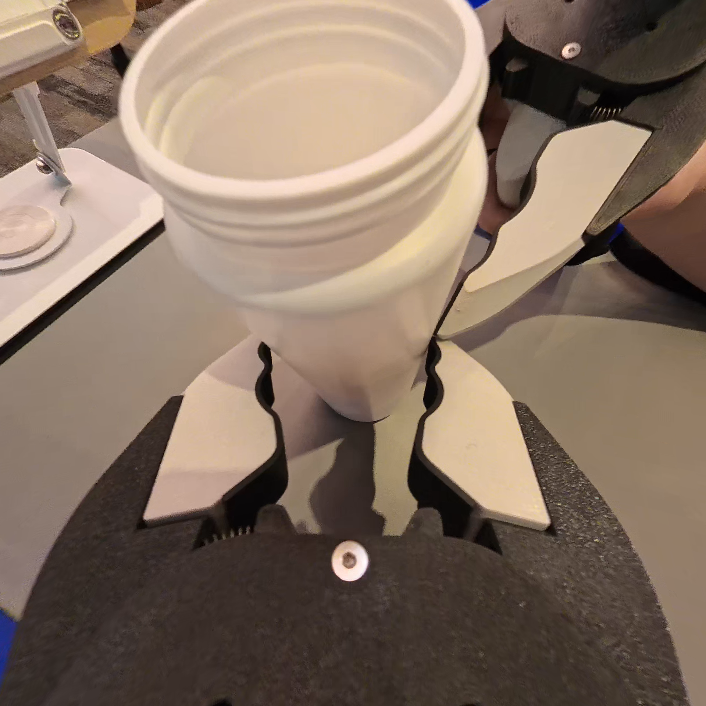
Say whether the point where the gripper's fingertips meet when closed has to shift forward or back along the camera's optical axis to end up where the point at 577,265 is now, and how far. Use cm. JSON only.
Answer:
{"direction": "forward", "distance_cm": 16.0}

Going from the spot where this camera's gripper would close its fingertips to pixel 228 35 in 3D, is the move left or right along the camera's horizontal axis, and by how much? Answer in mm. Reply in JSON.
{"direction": "left", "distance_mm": 23}

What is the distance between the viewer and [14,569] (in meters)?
0.178

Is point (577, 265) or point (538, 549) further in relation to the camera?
point (577, 265)

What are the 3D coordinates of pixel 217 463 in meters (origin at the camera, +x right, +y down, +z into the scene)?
(-0.032, 0.026, 0.069)

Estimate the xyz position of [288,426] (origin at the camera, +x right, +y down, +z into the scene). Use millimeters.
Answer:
(-48, 55, 222)

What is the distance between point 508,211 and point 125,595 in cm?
20.0

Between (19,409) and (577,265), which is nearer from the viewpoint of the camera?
(19,409)

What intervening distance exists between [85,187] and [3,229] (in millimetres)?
81

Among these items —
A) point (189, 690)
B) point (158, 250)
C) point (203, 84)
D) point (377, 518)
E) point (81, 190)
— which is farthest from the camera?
point (81, 190)

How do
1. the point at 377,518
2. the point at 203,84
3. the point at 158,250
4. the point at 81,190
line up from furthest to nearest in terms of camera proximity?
the point at 81,190, the point at 158,250, the point at 377,518, the point at 203,84

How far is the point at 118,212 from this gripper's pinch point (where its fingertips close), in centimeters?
30.5

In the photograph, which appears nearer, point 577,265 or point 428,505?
point 428,505

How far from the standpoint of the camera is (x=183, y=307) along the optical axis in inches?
10.18

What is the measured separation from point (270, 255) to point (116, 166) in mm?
417

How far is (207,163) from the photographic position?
0.209ft

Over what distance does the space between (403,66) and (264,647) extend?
10.2 centimetres

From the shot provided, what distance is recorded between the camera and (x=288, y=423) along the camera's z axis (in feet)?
0.734

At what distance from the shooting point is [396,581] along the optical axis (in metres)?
0.047

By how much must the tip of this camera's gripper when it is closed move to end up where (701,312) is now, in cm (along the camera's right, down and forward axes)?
(34.0, -3.1, 14.4)

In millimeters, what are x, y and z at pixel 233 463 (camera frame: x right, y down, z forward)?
(-28, 26, 69)

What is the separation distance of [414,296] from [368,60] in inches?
2.00

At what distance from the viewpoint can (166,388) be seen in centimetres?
22.8

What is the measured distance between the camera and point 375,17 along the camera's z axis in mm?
57

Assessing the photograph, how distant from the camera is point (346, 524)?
0.652 feet

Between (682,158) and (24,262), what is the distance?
42.2 cm

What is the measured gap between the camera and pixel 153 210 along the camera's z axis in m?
0.296
